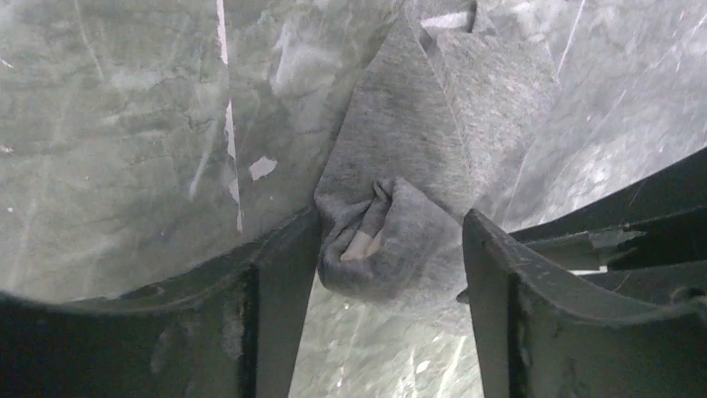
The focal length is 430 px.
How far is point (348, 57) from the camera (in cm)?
14.5
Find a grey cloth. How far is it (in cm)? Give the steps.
Pixel: (453, 97)
Edges: (375, 302), (484, 15)
Size in pixels = √((484 - 375)² + (302 - 15)²) = 307 px
True size ≈ 12.0 cm
Depth = focal length × true size / size in pixels = 430 × 12.0 / 307 = 16.8 cm
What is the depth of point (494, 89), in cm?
17.7
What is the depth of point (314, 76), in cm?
13.9
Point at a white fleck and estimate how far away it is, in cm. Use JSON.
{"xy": [265, 165], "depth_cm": 13.6}
